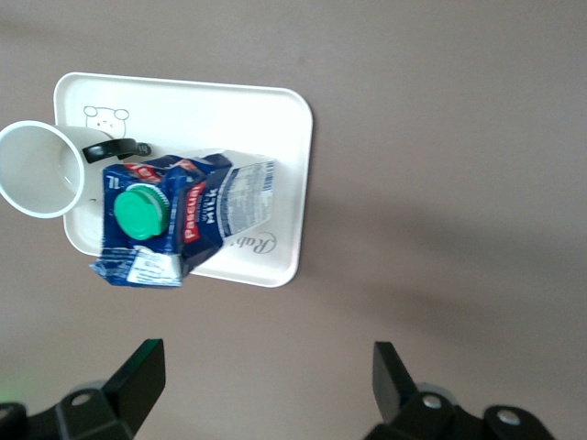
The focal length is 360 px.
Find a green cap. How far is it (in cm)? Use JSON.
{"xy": [141, 208], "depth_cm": 20.8}
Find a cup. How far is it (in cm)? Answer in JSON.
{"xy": [51, 164], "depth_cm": 41.1}
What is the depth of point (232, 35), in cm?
36.5
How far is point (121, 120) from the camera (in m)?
0.411
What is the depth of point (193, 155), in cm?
40.2
